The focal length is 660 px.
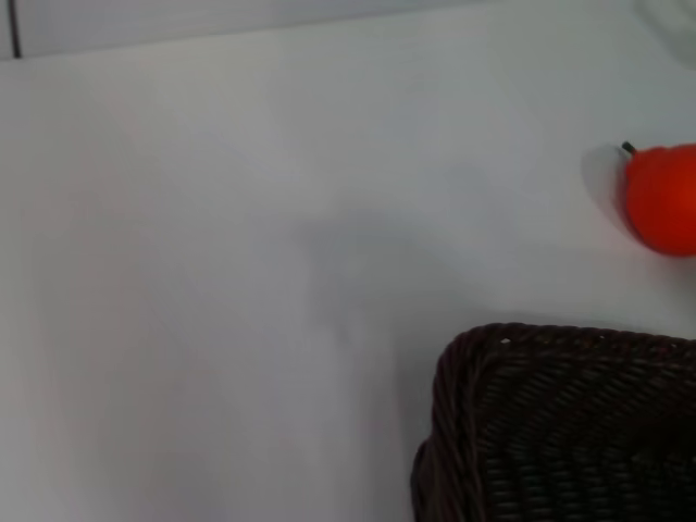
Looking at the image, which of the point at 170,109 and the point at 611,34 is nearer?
the point at 170,109

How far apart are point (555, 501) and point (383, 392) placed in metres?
0.11

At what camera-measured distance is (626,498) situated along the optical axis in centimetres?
36.7

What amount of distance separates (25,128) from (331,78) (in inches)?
7.92

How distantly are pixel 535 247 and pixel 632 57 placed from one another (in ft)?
0.85

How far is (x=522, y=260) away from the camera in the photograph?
1.430ft

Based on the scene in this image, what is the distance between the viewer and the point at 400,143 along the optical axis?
455mm

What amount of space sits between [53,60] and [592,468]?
391 millimetres

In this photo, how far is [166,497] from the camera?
0.986ft

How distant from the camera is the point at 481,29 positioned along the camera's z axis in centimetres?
54.9

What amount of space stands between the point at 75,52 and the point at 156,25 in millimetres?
51

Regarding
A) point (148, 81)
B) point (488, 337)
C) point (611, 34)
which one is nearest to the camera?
point (488, 337)

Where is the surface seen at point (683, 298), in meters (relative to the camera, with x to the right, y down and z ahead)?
(0.237, 0.024, 0.464)

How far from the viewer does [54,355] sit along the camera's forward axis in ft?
1.04

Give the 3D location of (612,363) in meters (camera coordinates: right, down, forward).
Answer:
(0.129, 0.047, 0.317)

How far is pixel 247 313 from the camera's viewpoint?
1.172 ft

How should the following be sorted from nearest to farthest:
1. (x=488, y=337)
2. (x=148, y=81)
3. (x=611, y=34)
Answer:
(x=488, y=337)
(x=148, y=81)
(x=611, y=34)

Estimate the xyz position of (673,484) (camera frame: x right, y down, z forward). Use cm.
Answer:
(19.0, 12.6, 38.1)

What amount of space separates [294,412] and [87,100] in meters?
0.22

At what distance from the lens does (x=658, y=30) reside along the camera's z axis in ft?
2.06

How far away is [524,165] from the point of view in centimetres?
48.1

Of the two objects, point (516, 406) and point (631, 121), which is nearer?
point (516, 406)

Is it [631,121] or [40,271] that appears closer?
[40,271]
